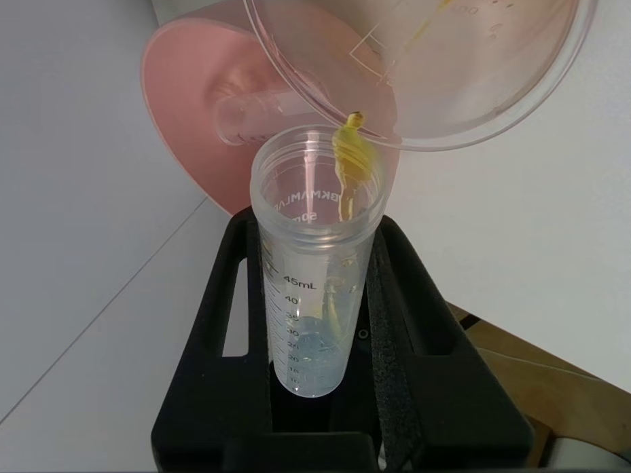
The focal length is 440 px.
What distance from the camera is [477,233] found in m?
0.297

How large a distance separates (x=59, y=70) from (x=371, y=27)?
18.7 cm

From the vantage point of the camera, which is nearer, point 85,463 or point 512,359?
point 85,463

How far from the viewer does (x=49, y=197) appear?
28.5 cm

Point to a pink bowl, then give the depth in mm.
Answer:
[186, 84], 252 mm

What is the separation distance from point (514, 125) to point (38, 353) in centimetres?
36.8

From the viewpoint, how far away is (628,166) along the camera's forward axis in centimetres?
21.2

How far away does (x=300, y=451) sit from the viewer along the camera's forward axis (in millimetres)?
63

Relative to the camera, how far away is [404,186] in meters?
0.301

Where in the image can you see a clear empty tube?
(248, 117)

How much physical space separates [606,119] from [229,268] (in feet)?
0.606

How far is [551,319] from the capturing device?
1.067ft

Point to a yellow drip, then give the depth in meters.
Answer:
(352,155), 0.117 meters

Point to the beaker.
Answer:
(457, 97)

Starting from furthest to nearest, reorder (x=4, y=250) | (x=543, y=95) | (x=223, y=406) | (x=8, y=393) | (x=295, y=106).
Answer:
(x=8, y=393)
(x=4, y=250)
(x=295, y=106)
(x=543, y=95)
(x=223, y=406)

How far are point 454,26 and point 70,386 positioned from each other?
40.2 cm

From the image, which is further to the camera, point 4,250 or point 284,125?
point 4,250

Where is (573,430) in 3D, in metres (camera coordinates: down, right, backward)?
(0.776, 1.026, -1.832)

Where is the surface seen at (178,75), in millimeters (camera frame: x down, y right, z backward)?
(-91, -78, -242)

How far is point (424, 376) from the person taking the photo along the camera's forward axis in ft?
0.249

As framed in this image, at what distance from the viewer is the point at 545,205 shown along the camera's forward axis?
253 mm
